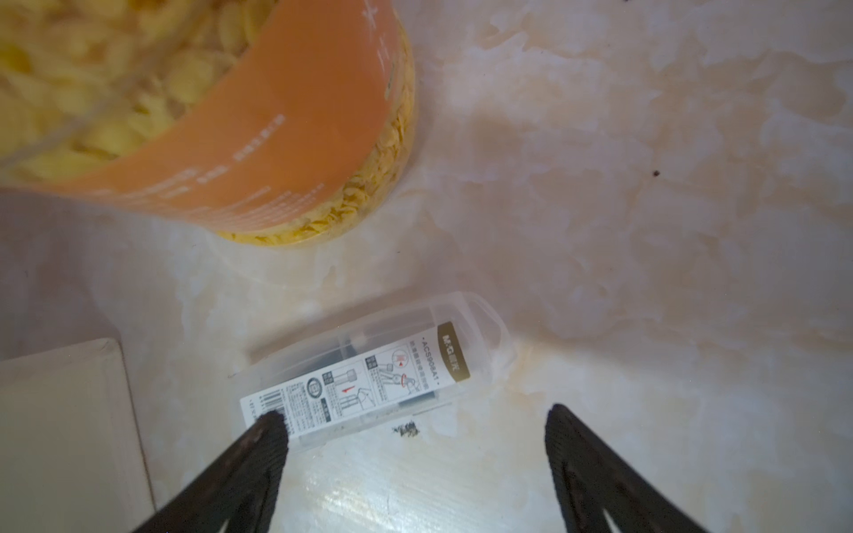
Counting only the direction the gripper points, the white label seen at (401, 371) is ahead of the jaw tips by 4.0 cm.
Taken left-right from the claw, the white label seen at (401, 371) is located 0.8 cm to the left.
